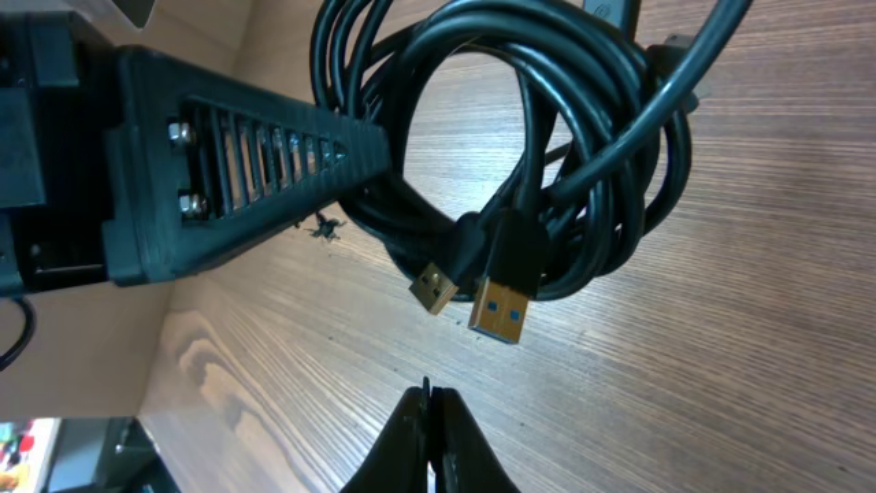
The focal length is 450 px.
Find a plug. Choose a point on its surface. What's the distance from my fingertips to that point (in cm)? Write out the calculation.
Where the fingertips would meet: pixel (432, 408), depth ~ 9.5 cm
Plug: pixel (518, 247), depth ~ 12.2 cm
Forward = object depth - fingertip depth = 12.2 - 9.5 = 2.7 cm
Right of the fingertips ~ 2.3 cm
Down from the fingertips ~ -3.4 cm
Straight-line distance = sqrt(forward**2 + right**2 + down**2) = sqrt(2.7**2 + 2.3**2 + (-3.4)**2) = 4.9 cm
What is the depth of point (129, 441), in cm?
194.5
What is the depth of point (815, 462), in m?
0.217
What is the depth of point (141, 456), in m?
1.931
